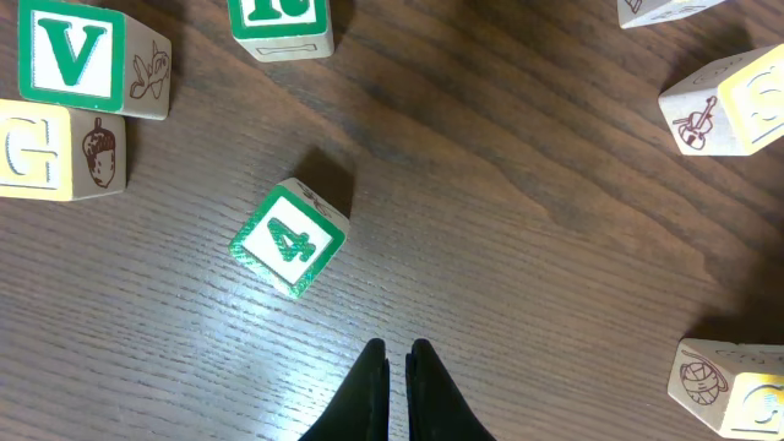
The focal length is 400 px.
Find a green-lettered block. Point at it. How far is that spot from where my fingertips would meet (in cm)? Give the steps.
Where the fingertips would meet: pixel (390, 361), depth ≈ 9.5 cm
Green-lettered block: pixel (289, 239), depth ≈ 13.5 cm
Ahead = object depth - fingertip depth = 13.5 - 9.5 = 4.0 cm
Right of the fingertips ≈ -3.5 cm
Down from the fingertips ≈ -2.7 cm
Total distance = √(ahead² + right² + down²) = √(4.0² + (-3.5)² + (-2.7)²) = 6.0 cm
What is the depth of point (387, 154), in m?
0.16
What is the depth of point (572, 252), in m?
0.18
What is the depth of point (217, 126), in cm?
15.5
